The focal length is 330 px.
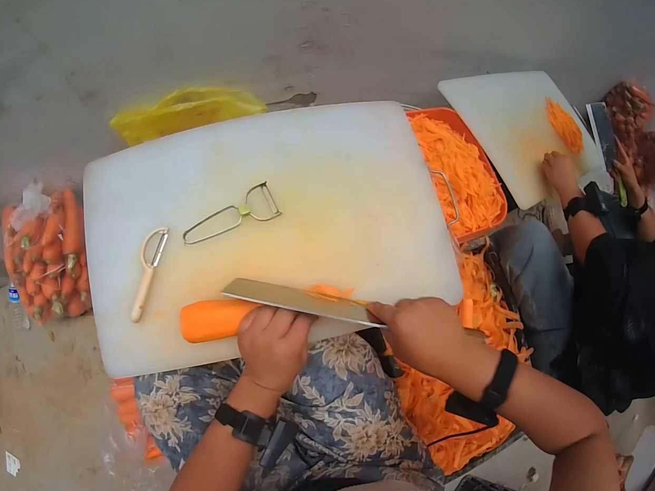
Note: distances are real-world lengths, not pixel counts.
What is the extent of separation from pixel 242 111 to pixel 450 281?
52.7 cm

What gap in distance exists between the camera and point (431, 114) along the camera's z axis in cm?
69.4

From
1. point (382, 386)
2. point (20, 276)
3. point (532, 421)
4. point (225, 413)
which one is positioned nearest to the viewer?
point (532, 421)

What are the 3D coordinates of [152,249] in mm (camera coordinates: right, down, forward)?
(-246, -1, 413)

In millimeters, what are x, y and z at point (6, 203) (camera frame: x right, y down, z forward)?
(-829, -156, 536)

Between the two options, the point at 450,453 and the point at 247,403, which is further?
the point at 450,453

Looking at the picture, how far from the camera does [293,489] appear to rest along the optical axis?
0.379 meters

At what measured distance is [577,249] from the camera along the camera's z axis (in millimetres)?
515

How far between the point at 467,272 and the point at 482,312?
99mm

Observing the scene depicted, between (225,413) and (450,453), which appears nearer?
(225,413)

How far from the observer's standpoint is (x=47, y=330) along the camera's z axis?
2.326 ft

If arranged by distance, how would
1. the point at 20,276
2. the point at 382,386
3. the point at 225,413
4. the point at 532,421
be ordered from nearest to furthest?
the point at 532,421 → the point at 225,413 → the point at 382,386 → the point at 20,276

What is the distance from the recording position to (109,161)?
0.418 m

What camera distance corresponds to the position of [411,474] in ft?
1.308

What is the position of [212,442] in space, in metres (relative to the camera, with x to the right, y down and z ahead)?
(-0.128, 0.223, 0.303)

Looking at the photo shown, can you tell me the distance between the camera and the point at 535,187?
644mm

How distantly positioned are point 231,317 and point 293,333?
0.259 feet

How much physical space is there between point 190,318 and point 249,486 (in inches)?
10.94

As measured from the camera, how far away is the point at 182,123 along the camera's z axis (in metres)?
0.665

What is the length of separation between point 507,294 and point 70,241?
3.511 ft

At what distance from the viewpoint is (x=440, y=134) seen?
63.8cm

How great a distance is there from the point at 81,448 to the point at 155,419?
0.623 meters
